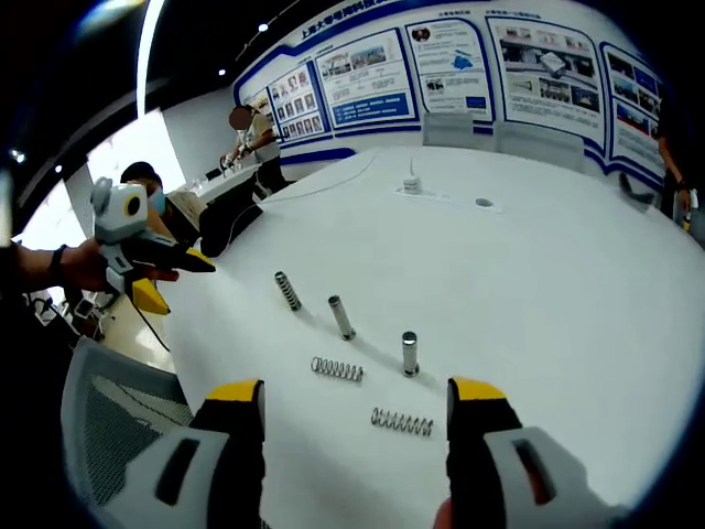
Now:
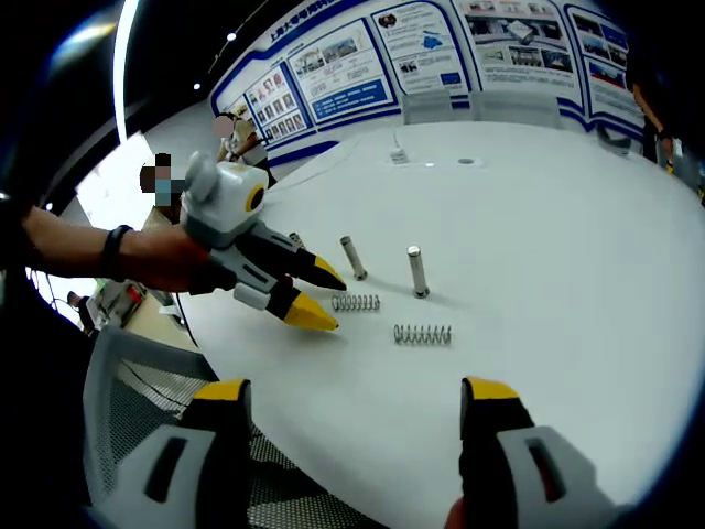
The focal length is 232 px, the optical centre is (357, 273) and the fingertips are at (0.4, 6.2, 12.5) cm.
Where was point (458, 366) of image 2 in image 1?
[437, 453]
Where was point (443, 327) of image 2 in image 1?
[424, 420]
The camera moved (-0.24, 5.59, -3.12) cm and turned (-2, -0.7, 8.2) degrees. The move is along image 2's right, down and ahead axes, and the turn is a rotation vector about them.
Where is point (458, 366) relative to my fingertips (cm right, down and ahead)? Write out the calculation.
Same point in image 1: (437, 453)
Lens distortion: too large to triangulate
Depth ≈ 16.6 cm
Right of the camera ≈ 8.3 cm
Down from the camera ≈ 7.6 cm
From the fingertips = (right, down, depth) - fingertips = (8.3, 7.6, 16.6) - (0.4, 6.2, 12.5) = (7.9, 1.4, 4.1) cm
Would closing now pinch that exact spot? no
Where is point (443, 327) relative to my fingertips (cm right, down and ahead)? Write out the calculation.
Same point in image 1: (424, 420)
Lens distortion: too large to triangulate
Depth ≈ 18.8 cm
Right of the camera ≈ 7.5 cm
Down from the camera ≈ 4.7 cm
From the fingertips = (right, down, depth) - fingertips = (7.5, 4.7, 18.8) - (0.4, 6.2, 12.5) = (7.1, -1.5, 6.3) cm
Would closing now pinch that exact spot? no
